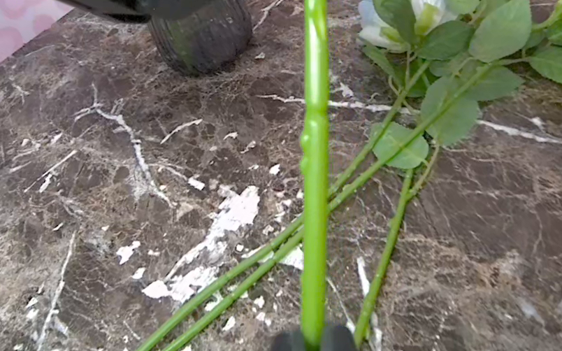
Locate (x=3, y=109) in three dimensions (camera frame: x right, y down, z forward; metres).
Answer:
(-0.327, -0.077, 0.563)

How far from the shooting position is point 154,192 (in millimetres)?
411

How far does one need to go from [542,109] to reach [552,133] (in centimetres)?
2.3

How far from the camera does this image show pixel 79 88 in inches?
21.38

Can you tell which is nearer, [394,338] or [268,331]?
[394,338]

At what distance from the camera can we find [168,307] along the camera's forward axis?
13.50 inches

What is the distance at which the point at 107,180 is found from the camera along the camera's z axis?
0.44 m

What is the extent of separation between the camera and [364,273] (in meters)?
0.31

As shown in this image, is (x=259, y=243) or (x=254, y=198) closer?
(x=259, y=243)

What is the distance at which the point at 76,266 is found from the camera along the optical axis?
1.277 ft

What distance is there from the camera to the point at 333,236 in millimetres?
334

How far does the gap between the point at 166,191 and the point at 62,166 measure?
0.13 m

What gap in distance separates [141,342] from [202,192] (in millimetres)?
111

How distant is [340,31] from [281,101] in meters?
0.10

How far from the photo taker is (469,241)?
0.990ft

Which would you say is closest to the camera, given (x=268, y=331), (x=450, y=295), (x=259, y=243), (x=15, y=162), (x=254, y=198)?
(x=450, y=295)

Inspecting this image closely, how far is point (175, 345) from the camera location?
320 mm

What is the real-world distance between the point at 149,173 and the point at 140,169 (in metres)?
0.01

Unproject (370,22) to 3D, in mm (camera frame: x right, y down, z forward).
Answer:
(81, -129, 401)

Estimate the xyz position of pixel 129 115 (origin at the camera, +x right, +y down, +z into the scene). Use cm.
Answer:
(-15.5, -6.1, 48.5)

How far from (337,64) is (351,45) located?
2.7cm

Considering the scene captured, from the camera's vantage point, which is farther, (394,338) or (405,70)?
(405,70)

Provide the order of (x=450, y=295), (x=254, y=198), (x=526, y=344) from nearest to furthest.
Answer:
1. (x=526, y=344)
2. (x=450, y=295)
3. (x=254, y=198)
